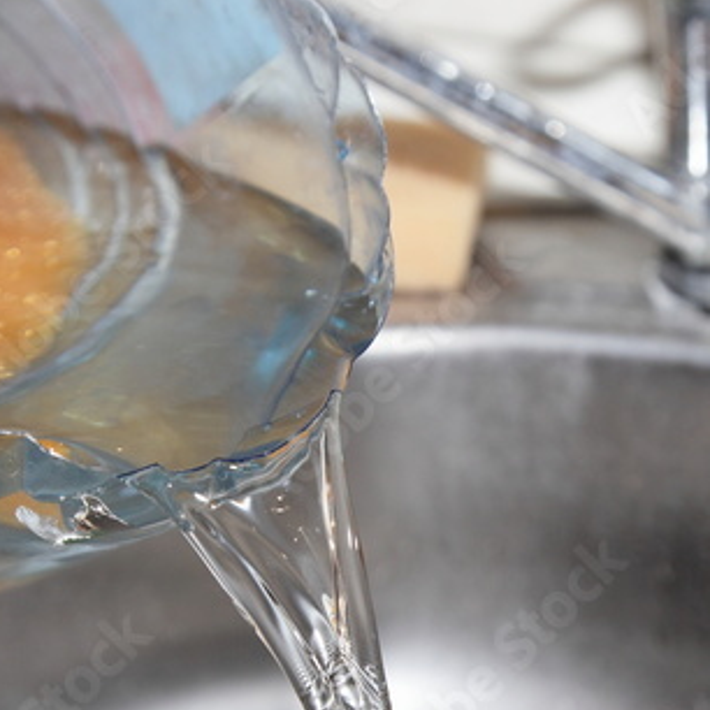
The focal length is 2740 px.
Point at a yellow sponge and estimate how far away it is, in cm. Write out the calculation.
Location: (432, 203)
Edges: (430, 121), (435, 288)
Size in the image = √((435 − 430)² + (288 − 121)²) = 167 px
True size ≈ 5.9 cm
Distance = focal length × true size ÷ size in the image = 2740 × 5.9 ÷ 167 = 96.8 cm
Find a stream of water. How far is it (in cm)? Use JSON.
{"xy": [335, 690], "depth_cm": 71.2}
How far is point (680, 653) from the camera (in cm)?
93.3
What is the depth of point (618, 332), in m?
0.946
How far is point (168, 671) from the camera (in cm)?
95.3
